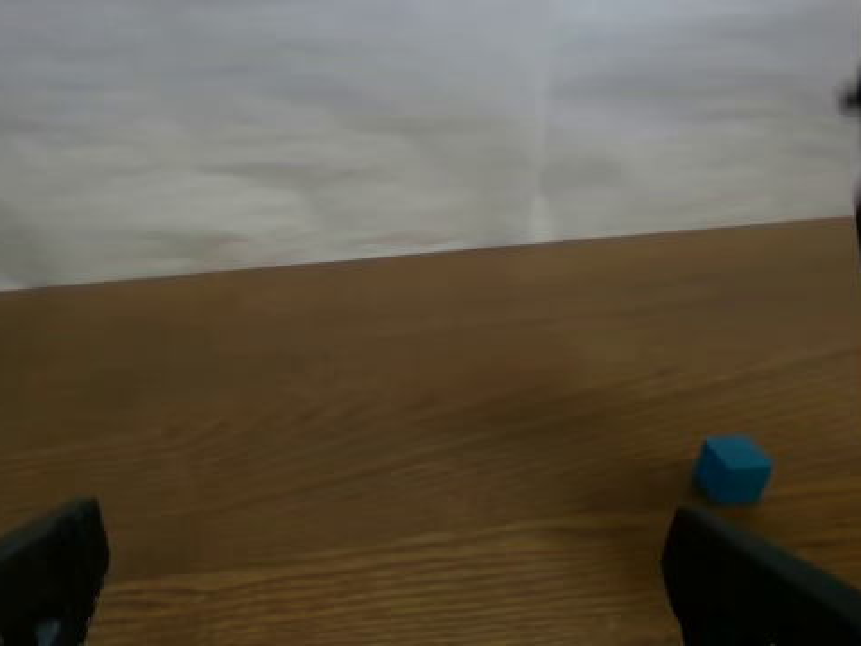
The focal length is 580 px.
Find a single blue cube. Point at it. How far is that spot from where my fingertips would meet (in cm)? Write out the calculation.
Where the fingertips would meet: at (379, 539), depth ≈ 9.6 cm
Single blue cube: at (732, 469), depth ≈ 31.2 cm
Forward = object depth - fingertip depth = 31.2 - 9.6 = 21.6 cm
Right of the fingertips ≈ 19.1 cm
Down from the fingertips ≈ 4.3 cm
Distance = sqrt(forward^2 + right^2 + down^2) = sqrt(21.6^2 + 19.1^2 + 4.3^2) = 29.2 cm
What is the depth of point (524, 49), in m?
0.561
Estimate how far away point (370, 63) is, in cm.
55.0
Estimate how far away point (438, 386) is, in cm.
42.9
